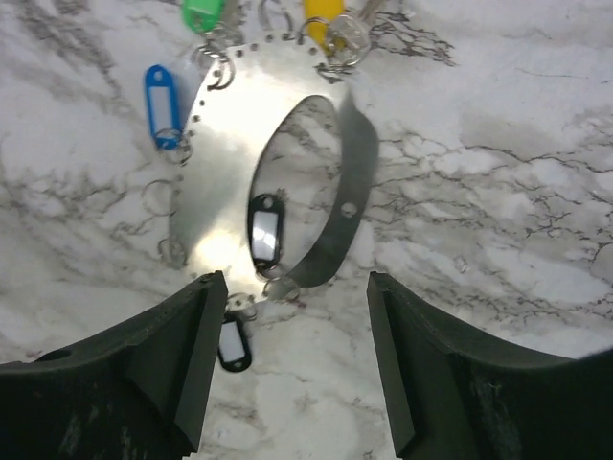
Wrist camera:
**From where the camera is, is the spot at (114,310) the more distant one compared to the spot at (587,258)? (yes/no)**
Yes

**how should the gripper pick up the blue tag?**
Close gently on the sides of its plastic body and lift slowly, since its ring may be hooked to the metal plate.

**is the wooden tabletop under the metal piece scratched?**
It isn't wood; the surface is white with grey marble-like veining.

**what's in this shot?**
Two dark gripper fingers over a white marble-patterned surface, with a shiny curved metal plate that has rings and coloured key tags around it.

**How far back from the lens is the plate located at (228,152) (centimetres)?**
23.3

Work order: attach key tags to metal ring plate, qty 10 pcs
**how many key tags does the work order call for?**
It calls for 10 pcs.

